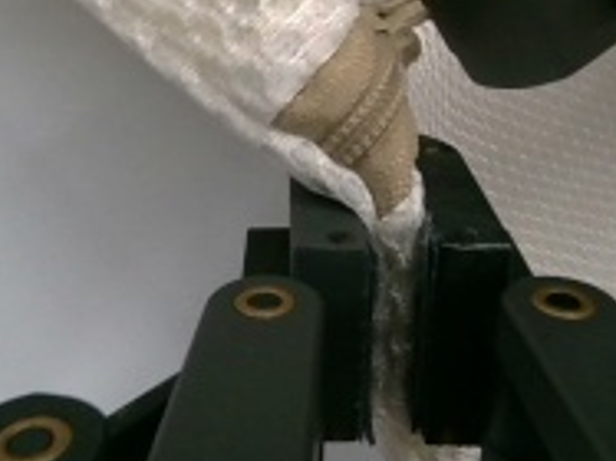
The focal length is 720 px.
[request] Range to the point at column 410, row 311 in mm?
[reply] 89
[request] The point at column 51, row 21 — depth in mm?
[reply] 142
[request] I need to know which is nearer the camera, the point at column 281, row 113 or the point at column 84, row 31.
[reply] point at column 281, row 113
